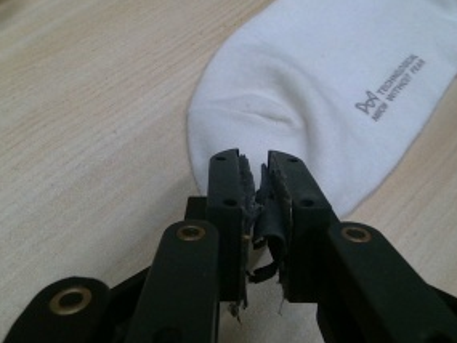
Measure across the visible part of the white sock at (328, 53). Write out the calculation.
Physical span ≈ 8.2 cm
Edge pixels: (272, 5), (418, 130)
Apparent span = sqrt((418 - 272)^2 + (130 - 5)^2) = 192 px
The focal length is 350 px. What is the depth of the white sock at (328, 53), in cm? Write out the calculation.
Depth = focal length * physical span / apparent span = 350 * 8.2 / 192 = 14.9 cm
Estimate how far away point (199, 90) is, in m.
0.131
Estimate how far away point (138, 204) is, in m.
0.110
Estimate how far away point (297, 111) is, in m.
0.133
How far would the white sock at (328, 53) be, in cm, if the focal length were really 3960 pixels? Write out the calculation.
Depth = focal length * physical span / apparent span = 3960 * 8.2 / 192 = 169.1 cm
